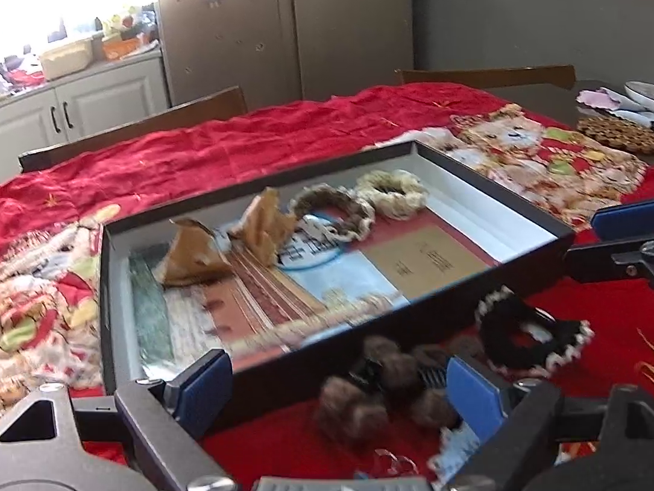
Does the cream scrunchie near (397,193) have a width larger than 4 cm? yes
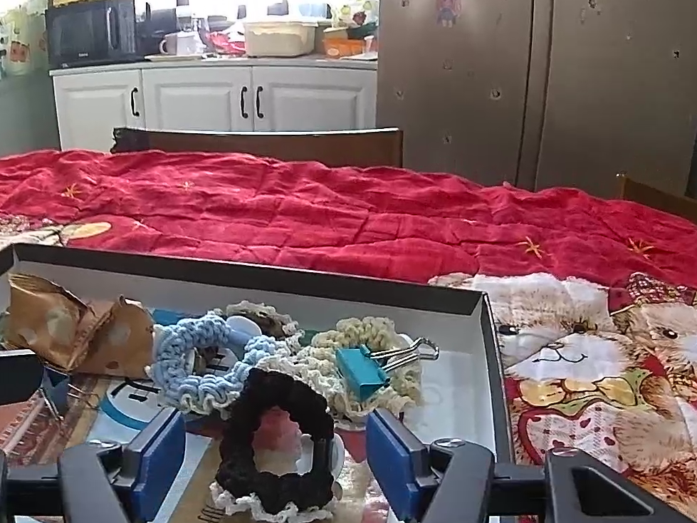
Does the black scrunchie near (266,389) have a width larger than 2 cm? yes
